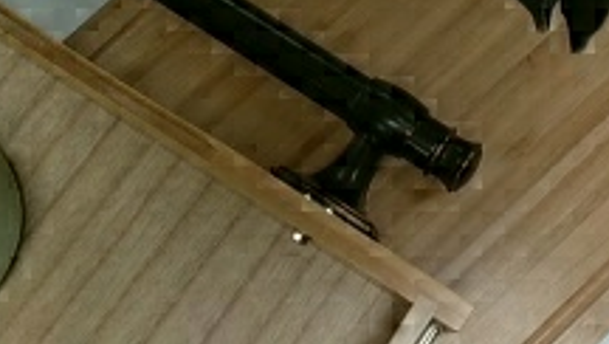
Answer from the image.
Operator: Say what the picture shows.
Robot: The picture shows a close, tilted view of a black bar handle attached to a wooden panel, with more wood-grain surfaces around it.
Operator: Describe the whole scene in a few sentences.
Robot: A glossy black bar handle is mounted on the front of a wooden panel that looks like part of a drawer. Wood-grain surfaces fill most of the view, with a rounded greenish object partly visible at the left edge. Dark pointed tips poke in at the top right corner.
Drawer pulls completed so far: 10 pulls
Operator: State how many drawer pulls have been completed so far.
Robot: 10 pulls
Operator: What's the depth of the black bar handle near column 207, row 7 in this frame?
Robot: 38.3 cm.
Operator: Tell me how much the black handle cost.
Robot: Can't tell from the photo.
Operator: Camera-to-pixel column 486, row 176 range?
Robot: 43.0 cm.
